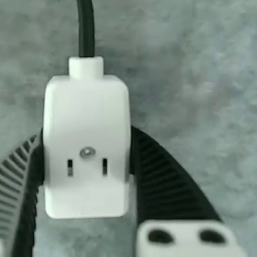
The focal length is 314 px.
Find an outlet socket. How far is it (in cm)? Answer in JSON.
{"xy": [86, 118], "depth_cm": 10.9}
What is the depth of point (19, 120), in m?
0.133
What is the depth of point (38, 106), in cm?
13.1
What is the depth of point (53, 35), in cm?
12.3
